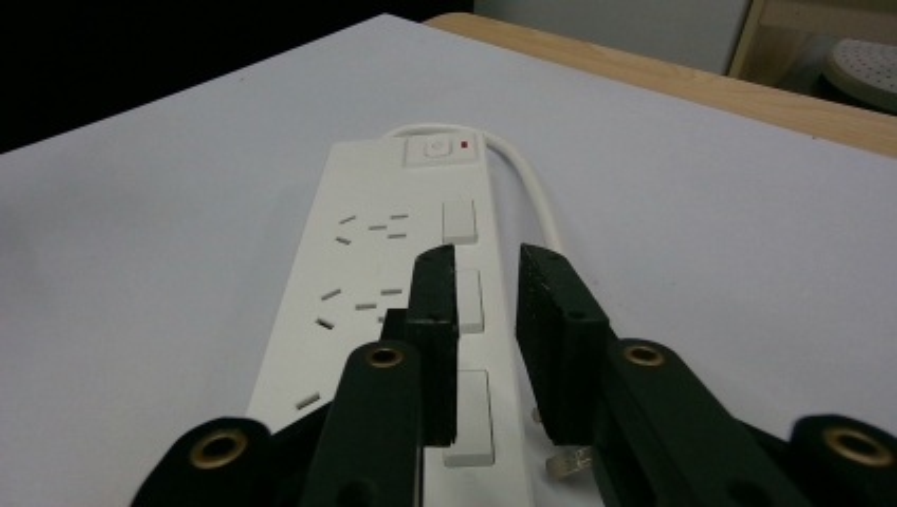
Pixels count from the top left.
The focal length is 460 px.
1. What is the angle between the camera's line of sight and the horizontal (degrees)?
Approx. 44 degrees.
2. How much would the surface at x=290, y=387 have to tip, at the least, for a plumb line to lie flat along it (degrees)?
Approx. 89 degrees.
